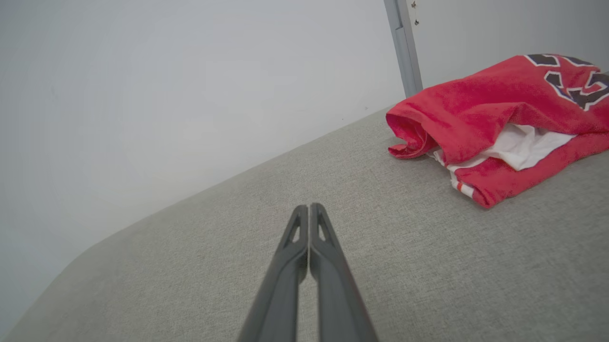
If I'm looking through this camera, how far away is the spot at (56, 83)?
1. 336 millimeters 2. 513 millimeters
2.
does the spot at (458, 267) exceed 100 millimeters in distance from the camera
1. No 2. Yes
2.
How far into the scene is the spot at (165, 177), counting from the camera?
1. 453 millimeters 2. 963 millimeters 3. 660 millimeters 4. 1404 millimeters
3.
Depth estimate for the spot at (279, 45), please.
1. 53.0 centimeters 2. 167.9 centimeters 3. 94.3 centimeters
1.
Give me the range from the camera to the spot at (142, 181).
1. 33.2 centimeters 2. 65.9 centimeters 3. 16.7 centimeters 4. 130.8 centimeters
2.
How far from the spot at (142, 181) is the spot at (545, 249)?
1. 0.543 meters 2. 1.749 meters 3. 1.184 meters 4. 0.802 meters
4.
